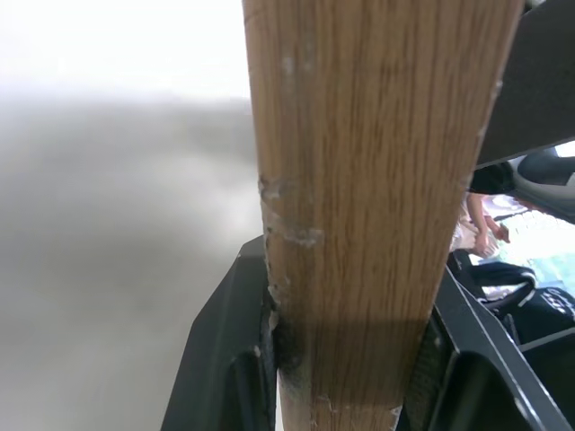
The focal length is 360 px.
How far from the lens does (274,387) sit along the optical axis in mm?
65

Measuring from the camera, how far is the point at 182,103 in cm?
18.2

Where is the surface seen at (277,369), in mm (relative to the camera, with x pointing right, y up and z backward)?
(-2, -29, -68)

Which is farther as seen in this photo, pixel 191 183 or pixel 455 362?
pixel 191 183

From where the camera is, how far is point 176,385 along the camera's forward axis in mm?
55

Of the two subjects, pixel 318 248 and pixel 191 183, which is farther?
pixel 191 183

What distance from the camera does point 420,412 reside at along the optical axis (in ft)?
0.205

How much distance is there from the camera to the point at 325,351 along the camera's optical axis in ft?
0.207

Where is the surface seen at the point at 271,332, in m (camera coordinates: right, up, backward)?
(-0.003, -0.020, -0.062)

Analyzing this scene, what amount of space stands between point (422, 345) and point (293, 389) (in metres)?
0.028

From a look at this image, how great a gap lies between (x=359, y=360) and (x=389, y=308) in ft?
0.046

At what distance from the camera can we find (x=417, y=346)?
6.2cm

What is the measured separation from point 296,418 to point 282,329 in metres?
0.031

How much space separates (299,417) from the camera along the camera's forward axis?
7.9 cm

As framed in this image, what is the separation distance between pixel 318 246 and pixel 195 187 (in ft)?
0.440

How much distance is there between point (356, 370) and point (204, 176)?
13.7 centimetres

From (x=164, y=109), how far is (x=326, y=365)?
0.150 metres

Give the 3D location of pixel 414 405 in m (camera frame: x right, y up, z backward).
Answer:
(0.023, -0.035, -0.065)

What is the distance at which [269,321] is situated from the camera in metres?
0.061

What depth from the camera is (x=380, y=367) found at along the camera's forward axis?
2.57 inches
